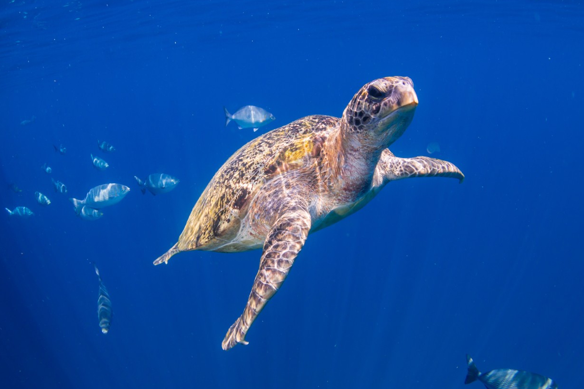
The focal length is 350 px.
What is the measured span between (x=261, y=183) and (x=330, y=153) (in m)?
0.82

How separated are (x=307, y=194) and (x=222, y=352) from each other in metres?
9.75

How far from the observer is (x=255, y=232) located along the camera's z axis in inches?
153

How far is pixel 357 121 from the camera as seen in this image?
2935mm

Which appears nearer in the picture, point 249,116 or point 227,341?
point 227,341

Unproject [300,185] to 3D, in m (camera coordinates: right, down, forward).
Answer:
(0.09, -0.10, 3.70)

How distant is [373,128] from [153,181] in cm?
584

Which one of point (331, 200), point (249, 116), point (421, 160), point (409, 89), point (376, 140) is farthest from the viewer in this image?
point (249, 116)

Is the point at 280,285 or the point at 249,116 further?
the point at 249,116

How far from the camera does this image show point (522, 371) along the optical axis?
17.5ft

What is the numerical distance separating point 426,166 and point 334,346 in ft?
28.9

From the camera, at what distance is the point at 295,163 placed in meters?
3.79

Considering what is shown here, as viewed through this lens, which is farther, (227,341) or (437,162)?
(437,162)

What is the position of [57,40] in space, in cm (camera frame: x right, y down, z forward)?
(-1183, -777, 1780)

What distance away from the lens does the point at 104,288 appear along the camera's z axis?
6352 millimetres

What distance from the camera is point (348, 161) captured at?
11.1 ft

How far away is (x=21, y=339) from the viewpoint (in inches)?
565

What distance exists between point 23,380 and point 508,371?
15.7 meters

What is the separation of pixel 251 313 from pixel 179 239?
9.09 feet

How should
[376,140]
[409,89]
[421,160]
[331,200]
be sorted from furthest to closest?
[421,160], [331,200], [376,140], [409,89]

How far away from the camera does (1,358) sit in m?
13.3

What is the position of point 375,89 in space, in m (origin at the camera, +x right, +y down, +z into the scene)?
(0.62, -0.79, 2.60)

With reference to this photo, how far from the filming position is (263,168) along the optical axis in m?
3.89
